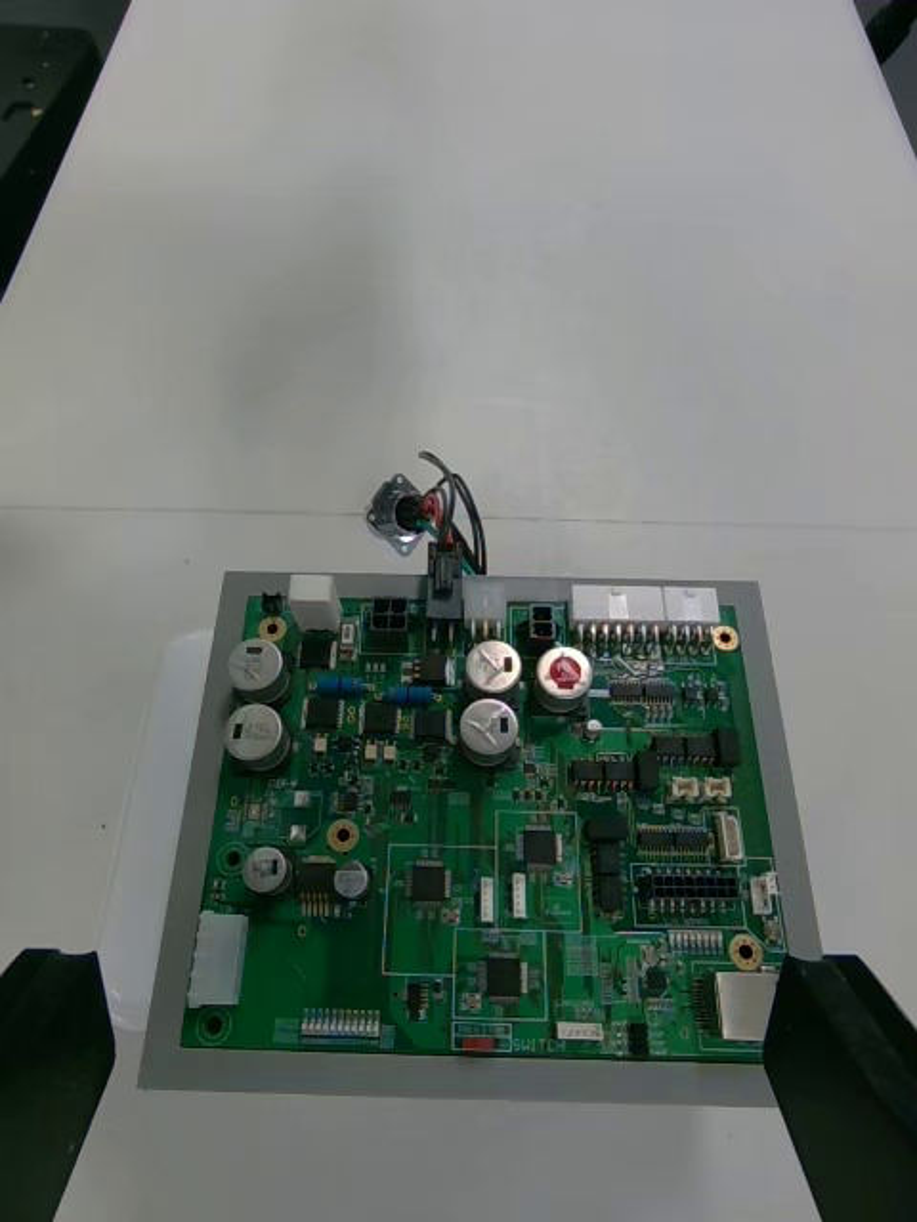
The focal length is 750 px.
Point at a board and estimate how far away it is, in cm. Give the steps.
Location: (562, 892)
Opposite edges: (212, 822), (768, 837)
Apparent size = sqrt((768 - 212)**2 + (837 - 822)**2) = 556 px
Actual size ~ 17.3 cm
Depth = focal length * actual size / apparent size = 750 * 17.3 / 556 = 23.3 cm
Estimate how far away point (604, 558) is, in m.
0.440
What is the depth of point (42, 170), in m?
1.676
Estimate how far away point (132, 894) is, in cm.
35.1
